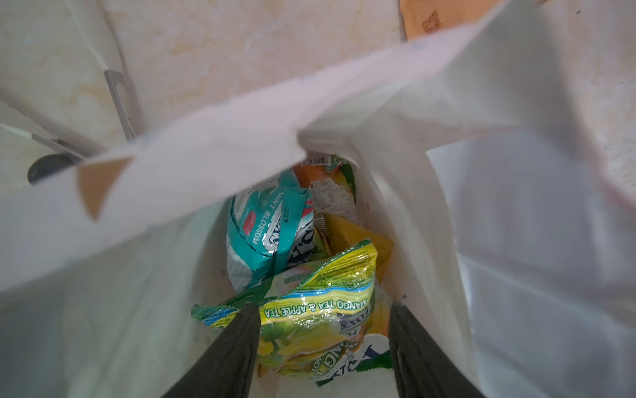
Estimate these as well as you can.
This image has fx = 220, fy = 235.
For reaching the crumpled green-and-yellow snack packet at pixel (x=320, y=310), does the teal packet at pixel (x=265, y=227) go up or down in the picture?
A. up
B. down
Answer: B
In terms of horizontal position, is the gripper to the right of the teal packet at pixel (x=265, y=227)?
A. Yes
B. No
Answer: A
